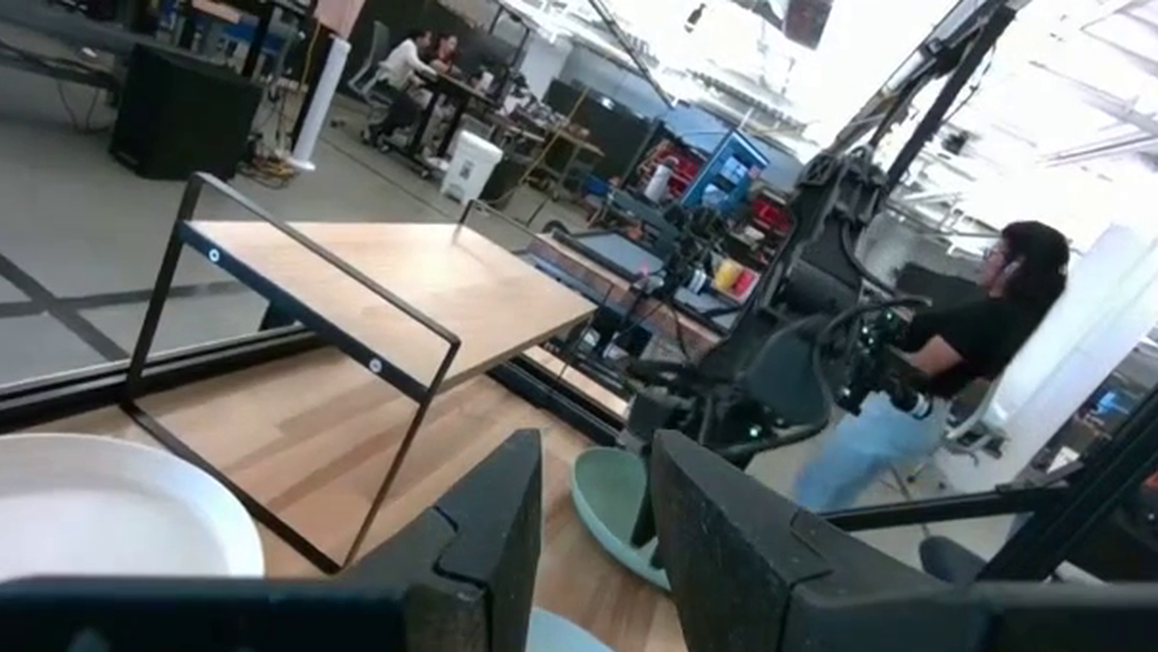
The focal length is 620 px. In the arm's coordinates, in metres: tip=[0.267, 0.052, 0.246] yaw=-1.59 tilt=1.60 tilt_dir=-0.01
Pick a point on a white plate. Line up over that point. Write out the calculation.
White plate: at (56, 505)
Going straight down, the gripper lands: below the image
Error right in the image ≈ -0.193 m
Error up in the image ≈ 0.202 m
Image right, in the arm's axes = (cos(yaw), sin(yaw)) = (cos(-1.59), sin(-1.59)) = (-0.019, -1.000)
Image up, in the arm's axes = (-sin(yaw), cos(yaw)) = (1.000, -0.019)
Move = error right × image right + error up × image up = -0.193 × (-0.019, -1.000) + 0.202 × (1.000, -0.019) = (0.206, 0.189) m
Target = tip + move = (0.267, 0.052) + (0.206, 0.189) = (0.473, 0.241) m
Length of the move = √(0.206² + 0.189²) = 0.280 m
Lined up before moving (within 0.02 m)? 0.280 ≥ 0.02, so no
